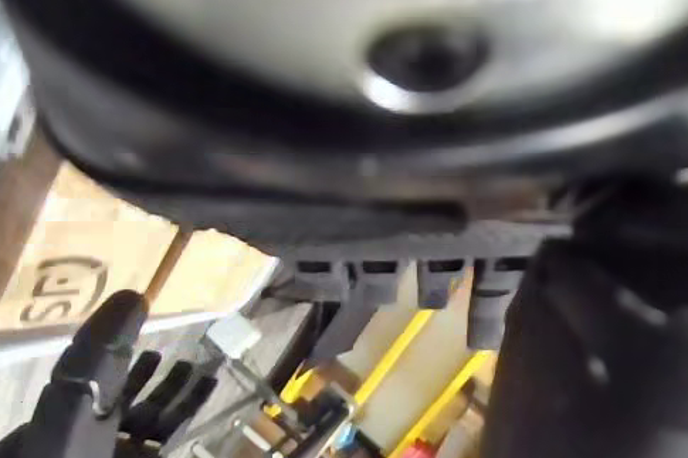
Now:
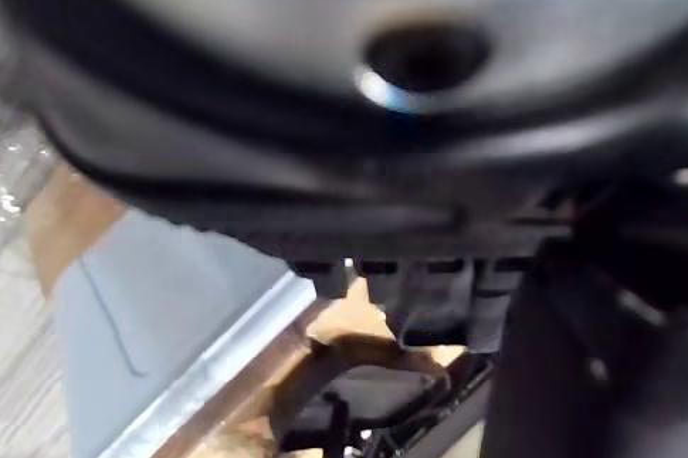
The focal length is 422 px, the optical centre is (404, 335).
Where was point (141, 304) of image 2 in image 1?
out of view
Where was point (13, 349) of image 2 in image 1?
out of view
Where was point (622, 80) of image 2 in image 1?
on the gripper
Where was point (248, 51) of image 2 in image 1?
moved
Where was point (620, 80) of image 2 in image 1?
on the gripper
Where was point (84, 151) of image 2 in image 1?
on the gripper
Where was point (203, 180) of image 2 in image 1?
on the gripper
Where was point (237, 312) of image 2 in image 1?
out of view
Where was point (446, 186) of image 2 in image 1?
on the gripper
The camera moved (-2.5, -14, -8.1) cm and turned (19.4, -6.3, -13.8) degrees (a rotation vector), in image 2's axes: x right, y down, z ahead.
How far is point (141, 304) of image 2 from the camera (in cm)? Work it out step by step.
Match in image 1: out of view, so can't triangulate
Depth: about 40.8 cm
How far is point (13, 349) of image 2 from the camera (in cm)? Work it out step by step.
Match in image 1: out of view, so can't triangulate
Depth: about 82.4 cm
